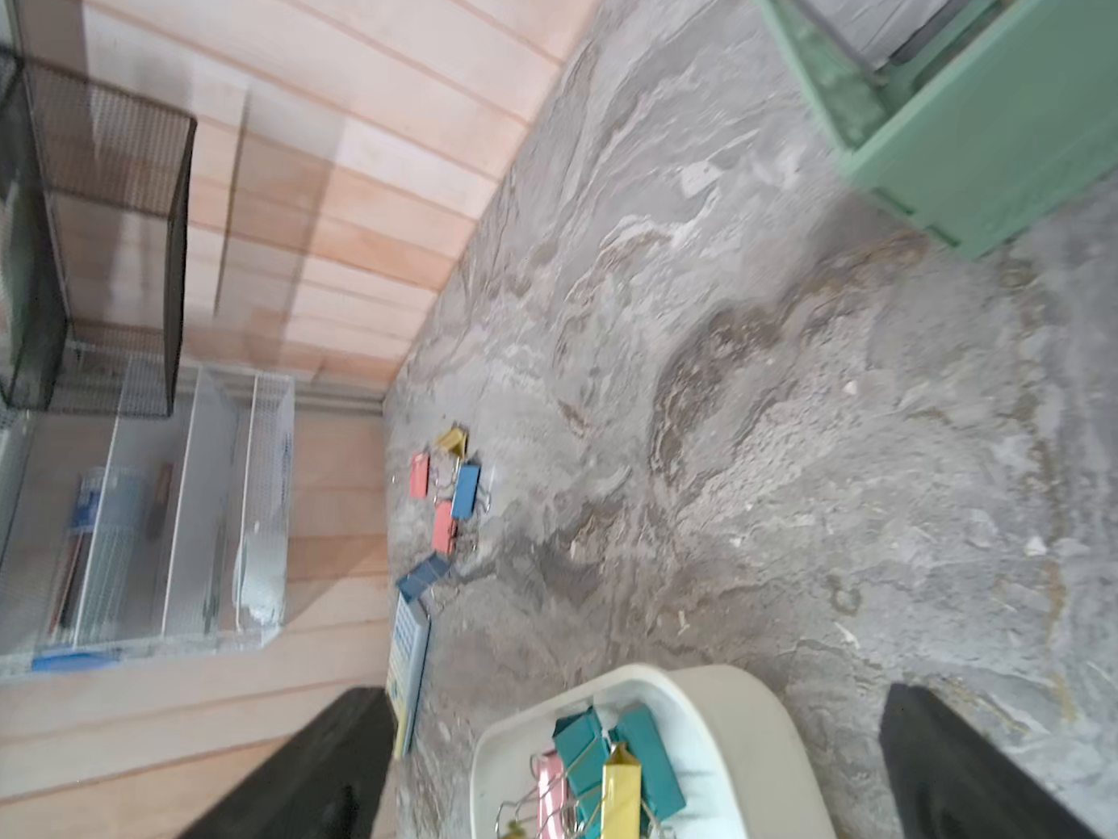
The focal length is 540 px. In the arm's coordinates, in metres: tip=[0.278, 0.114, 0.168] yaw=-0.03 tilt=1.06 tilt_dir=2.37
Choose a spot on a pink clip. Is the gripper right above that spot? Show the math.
Pink clip: at (550, 778)
Spot straight below the gripper: (1005, 612)
Offset right in the image ~ -0.263 m
Offset up in the image ~ -0.132 m
Image right, in the arm's axes = (cos(yaw), sin(yaw)) = (cos(-0.03), sin(-0.03)) = (1.000, -0.030)
Image up, in the arm's axes = (-sin(yaw), cos(yaw)) = (0.030, 1.000)
Move = offset right * image right + offset up * image up = -0.263 * (1.000, -0.030) + (-0.132) * (0.030, 1.000) = (-0.267, -0.124) m
Goal = tip + move = (0.278, 0.114) + (-0.267, -0.124) = (0.011, -0.010) m
Length of the move = sqrt((-0.267)**2 + (-0.124)**2) = 0.294 m
Lined up (within 0.02 m)? 0.294 >= 0.02, so no
